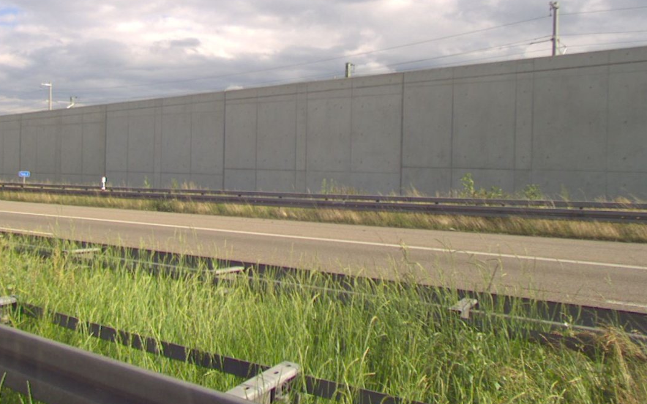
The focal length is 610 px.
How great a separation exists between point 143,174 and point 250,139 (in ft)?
27.1

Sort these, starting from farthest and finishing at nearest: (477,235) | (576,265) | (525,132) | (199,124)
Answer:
(199,124), (525,132), (477,235), (576,265)

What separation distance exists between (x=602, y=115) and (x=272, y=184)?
47.4ft

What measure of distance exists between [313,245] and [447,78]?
13917 millimetres

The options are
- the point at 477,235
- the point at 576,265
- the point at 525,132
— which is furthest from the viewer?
the point at 525,132

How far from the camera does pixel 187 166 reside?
33.1 m

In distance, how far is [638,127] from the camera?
22.0 m

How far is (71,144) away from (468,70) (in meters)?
26.5

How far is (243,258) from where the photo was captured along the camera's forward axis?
11208mm

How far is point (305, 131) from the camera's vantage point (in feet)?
95.1

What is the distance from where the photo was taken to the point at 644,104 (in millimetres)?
21883

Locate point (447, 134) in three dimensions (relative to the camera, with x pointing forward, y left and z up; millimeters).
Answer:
(25427, -4915, 2675)

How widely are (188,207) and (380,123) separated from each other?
901 centimetres

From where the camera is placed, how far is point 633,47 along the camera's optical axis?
72.2ft

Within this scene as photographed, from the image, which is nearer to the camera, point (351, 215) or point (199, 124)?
point (351, 215)

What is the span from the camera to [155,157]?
3451 cm

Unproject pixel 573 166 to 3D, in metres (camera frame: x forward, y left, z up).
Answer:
(23.12, -8.72, 1.27)

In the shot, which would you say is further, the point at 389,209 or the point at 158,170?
the point at 158,170

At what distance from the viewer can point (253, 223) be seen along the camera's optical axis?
2058 centimetres

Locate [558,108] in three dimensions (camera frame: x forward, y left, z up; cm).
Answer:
(2324, -834, 333)

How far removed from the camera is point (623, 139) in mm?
22277

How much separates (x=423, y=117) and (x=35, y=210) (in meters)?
16.9

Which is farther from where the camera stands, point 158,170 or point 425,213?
point 158,170
